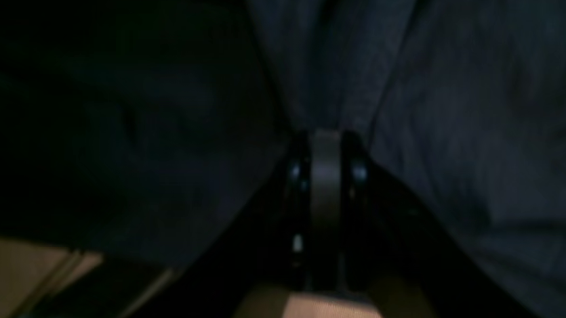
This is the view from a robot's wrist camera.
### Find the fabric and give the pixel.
(543, 114)

